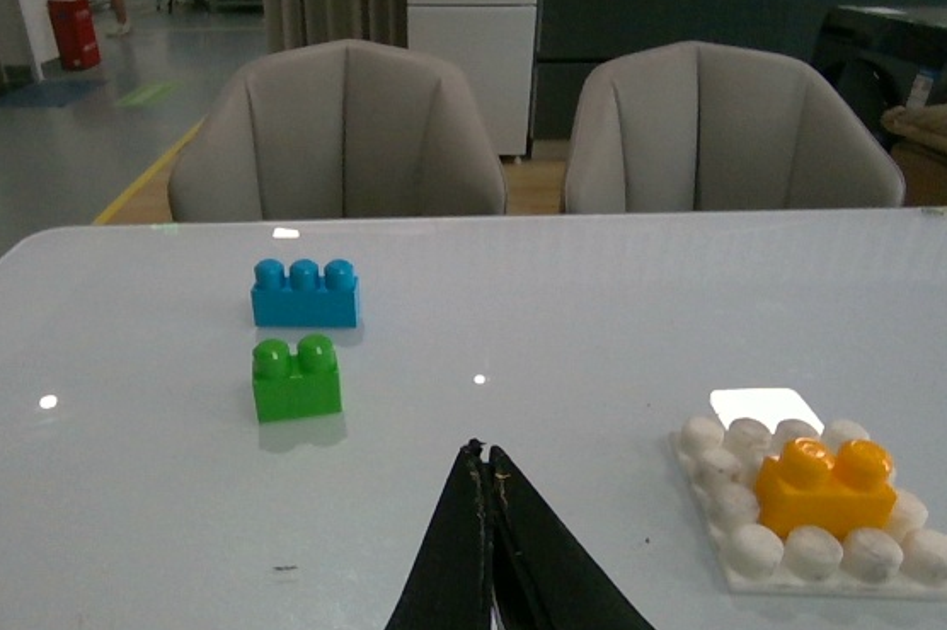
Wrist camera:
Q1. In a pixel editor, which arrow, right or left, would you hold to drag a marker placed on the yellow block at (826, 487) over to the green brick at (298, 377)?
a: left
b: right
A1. a: left

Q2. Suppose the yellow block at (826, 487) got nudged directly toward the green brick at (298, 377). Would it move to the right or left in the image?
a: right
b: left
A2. b: left

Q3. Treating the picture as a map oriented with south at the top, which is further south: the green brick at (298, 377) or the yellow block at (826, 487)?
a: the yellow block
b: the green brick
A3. b: the green brick

